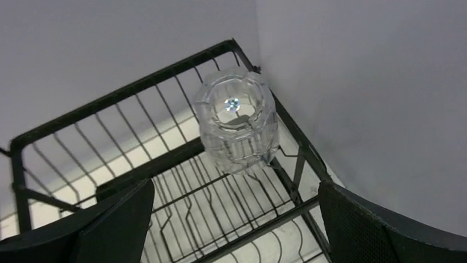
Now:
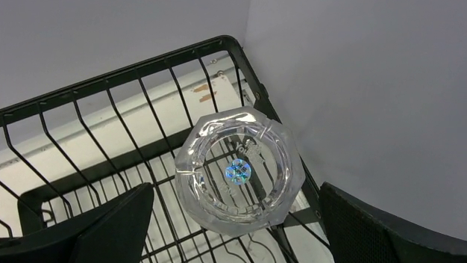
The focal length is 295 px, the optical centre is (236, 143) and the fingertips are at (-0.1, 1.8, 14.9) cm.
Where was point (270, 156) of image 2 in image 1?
[252, 94]
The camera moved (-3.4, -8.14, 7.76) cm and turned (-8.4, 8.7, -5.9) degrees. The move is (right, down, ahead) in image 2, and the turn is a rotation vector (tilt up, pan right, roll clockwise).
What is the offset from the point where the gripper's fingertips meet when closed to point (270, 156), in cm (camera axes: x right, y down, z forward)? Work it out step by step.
Same point in image 1: (252, 94)
Lens distortion: small
Corrected for the turn = (252, 94) rotated by (8.4, -8.7, 5.9) degrees = (214, 48)
Shift in y = 48 - 156 = -108 px
Pixels from centre = 48 - 143 = -95 px
Depth = (focal length * move down - pixels from centre * move ahead) / shift = (295 * (-8.14) - (-95) * 7.76) / (-108) = (-2401.3 - (-737.2)) / (-108) = -1664.1 / (-108) = 15.4 cm
Right of the camera = (x - centre x) * depth / focal length = (270 - 236) * 15.4 / 295 = 1.8 cm
Down from the camera = (y - centre y) * depth / focal length = (156 - 143) * 15.4 / 295 = 0.7 cm
Offset = (right, down, depth) - fingertips = (1.8, 0.7, 15.4) - (-0.1, 1.8, 14.9) = (1.9, -1.1, 0.5) cm
Between the fingers? maybe
